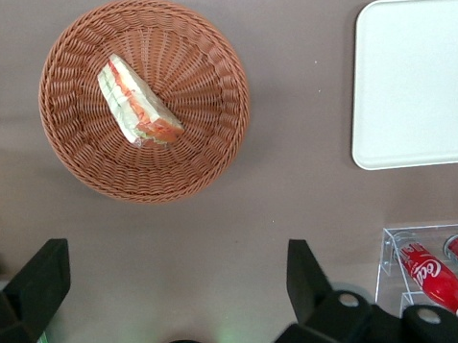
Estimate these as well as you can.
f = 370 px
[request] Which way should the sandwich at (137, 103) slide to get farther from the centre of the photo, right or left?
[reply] left
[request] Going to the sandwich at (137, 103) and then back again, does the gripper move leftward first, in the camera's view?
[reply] yes
